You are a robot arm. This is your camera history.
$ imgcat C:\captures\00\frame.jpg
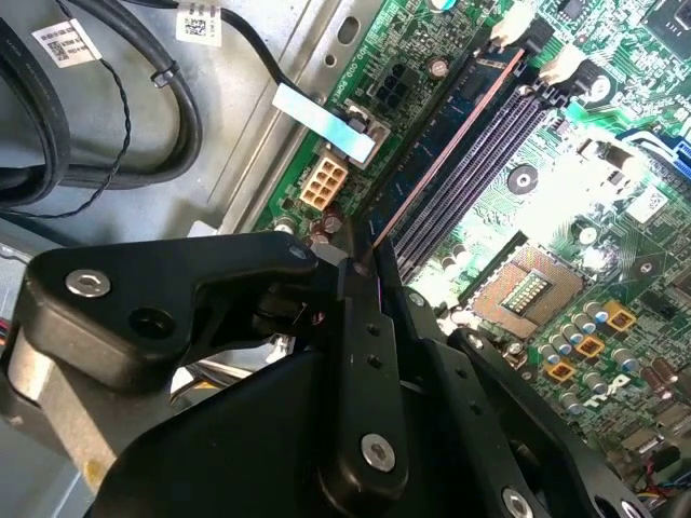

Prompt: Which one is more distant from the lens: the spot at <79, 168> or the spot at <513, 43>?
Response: The spot at <79, 168>

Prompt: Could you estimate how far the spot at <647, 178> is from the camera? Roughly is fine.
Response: 17 cm

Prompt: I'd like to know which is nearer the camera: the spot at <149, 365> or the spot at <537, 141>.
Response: The spot at <149, 365>

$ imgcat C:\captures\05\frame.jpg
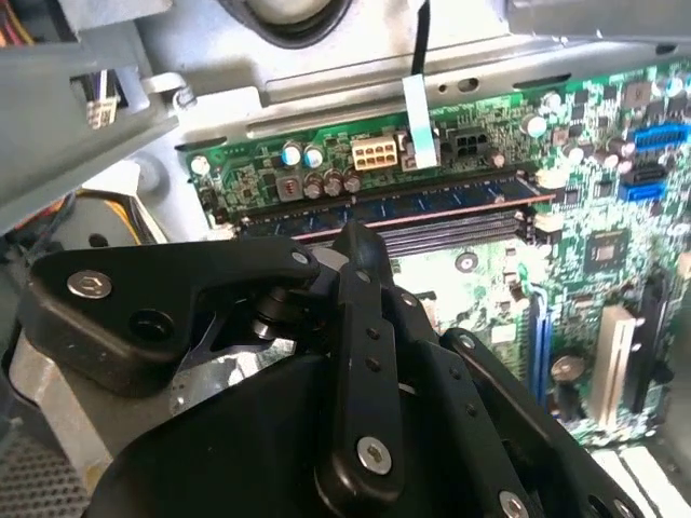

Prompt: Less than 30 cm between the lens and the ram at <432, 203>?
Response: Yep

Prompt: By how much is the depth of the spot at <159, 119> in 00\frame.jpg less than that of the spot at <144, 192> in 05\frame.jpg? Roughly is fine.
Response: 5 cm

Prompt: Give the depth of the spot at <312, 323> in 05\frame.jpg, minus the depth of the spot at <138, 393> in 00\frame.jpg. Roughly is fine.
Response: 5 cm

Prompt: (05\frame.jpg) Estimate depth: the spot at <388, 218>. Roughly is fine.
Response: 17 cm

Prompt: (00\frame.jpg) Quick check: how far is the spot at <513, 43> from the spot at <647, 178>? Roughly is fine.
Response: 9 cm

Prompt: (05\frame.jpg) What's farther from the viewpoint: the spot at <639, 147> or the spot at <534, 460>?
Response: The spot at <639, 147>

